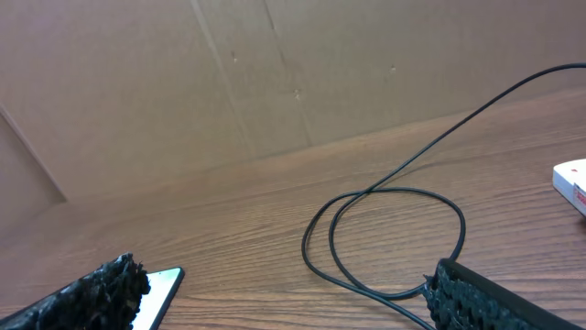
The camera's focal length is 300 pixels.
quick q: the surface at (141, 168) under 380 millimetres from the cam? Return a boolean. false
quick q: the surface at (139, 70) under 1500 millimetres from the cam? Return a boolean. true
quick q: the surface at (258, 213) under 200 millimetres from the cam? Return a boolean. false
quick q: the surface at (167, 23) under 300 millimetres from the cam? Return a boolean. false
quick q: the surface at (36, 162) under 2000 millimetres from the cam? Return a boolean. true
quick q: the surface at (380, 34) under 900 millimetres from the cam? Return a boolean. true
